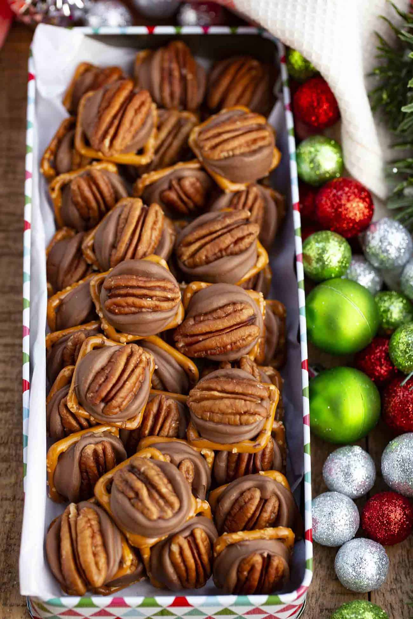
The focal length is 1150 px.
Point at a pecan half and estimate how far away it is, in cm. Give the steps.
Pixel: (83, 548)
Edge pixels: (80, 594), (85, 501)
Apparent span = sqrt((85 - 80)^2 + (594 - 501)^2) = 93 px
True span ≈ 3.3 cm
Distance from the camera = focal length * true span / apparent span = 1150 * 3.3 / 93 = 40.8 cm
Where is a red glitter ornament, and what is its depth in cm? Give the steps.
Pixel: (344, 207)
Edge pixels: (322, 186), (366, 227)
Apparent span = sqrt((366 - 322)^2 + (227 - 186)^2) = 60 px
True span ≈ 2.5 cm
Distance from the camera = focal length * true span / apparent span = 1150 * 2.5 / 60 = 47.9 cm
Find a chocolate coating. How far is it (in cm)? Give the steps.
Pixel: (107, 539)
Edge pixels: (46, 555), (120, 534)
Apparent span = sqrt((120 - 46)^2 + (555 - 534)^2) = 77 px
True span ≈ 2.7 cm
Distance from the camera = focal length * true span / apparent span = 1150 * 2.7 / 77 = 40.3 cm
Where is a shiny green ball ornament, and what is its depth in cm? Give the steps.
Pixel: (343, 405)
Edge pixels: (341, 443), (345, 367)
Apparent span = sqrt((345 - 341)^2 + (443 - 367)^2) = 76 px
True span ≈ 3.0 cm
Distance from the camera = focal length * true span / apparent span = 1150 * 3.0 / 76 = 45.4 cm
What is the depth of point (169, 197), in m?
0.478
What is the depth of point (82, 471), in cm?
42.5
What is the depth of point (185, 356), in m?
0.447
